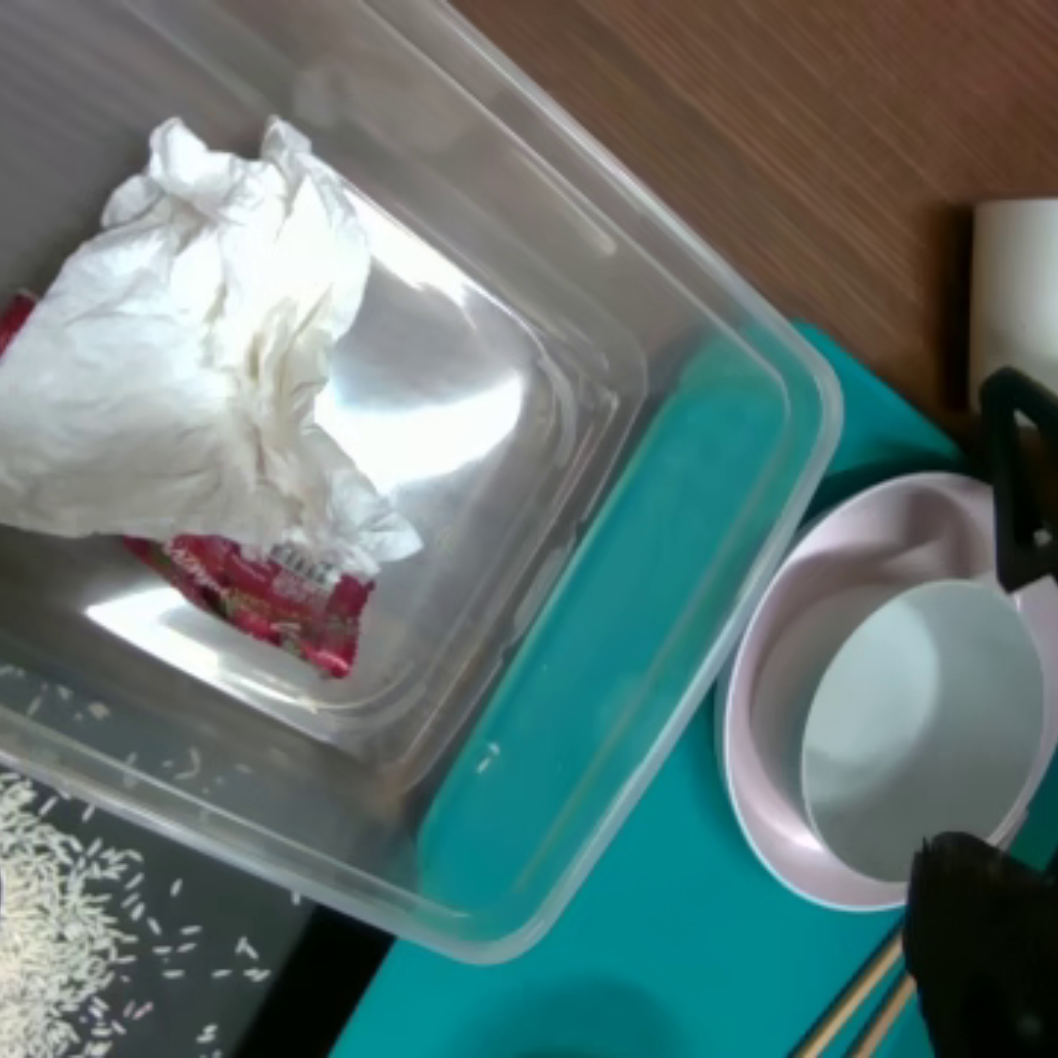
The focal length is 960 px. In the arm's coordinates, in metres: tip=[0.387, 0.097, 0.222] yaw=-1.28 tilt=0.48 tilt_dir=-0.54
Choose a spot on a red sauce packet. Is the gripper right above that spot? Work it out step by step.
Red sauce packet: pixel (280, 598)
Spot straight below the gripper: (213, 560)
Error right in the picture: about 0.019 m
Error up in the picture: about -0.012 m
Picture right, in the arm's axes = (cos(yaw), sin(yaw)) = (cos(-1.28), sin(-1.28)) = (0.287, -0.958)
Picture up, in the arm's axes = (-sin(yaw), cos(yaw)) = (0.958, 0.287)
Move = error right * picture right + error up * picture up = 0.019 * (0.287, -0.958) + (-0.012) * (0.958, 0.287) = (-0.006, -0.022) m
New position = tip + move = (0.387, 0.097) + (-0.006, -0.022) = (0.381, 0.075) m
Length of the move = sqrt((-0.006)^2 + (-0.022)^2) = 0.023 m
Lined up (within 0.02 m)? 0.023 >= 0.02, so no
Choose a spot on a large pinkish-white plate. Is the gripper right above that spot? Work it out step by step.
Large pinkish-white plate: pixel (906, 533)
Spot straight below the gripper: (213, 560)
Error right in the picture: about 0.284 m
Error up in the picture: about -0.007 m, after correcting for the viewing angle (in raw pixels, the point is above the landing spot)
Picture right, in the arm's axes = (cos(yaw), sin(yaw)) = (cos(-1.28), sin(-1.28)) = (0.287, -0.958)
Picture up, in the arm's axes = (-sin(yaw), cos(yaw)) = (0.958, 0.287)
Move = error right * picture right + error up * picture up = 0.284 * (0.287, -0.958) + (-0.007) * (0.958, 0.287) = (0.075, -0.274) m
New position = tip + move = (0.387, 0.097) + (0.075, -0.274) = (0.462, -0.177) m
Length of the move = sqrt(0.075^2 + (-0.274)^2) = 0.284 m
Lined up (within 0.02 m)? 0.284 >= 0.02, so no
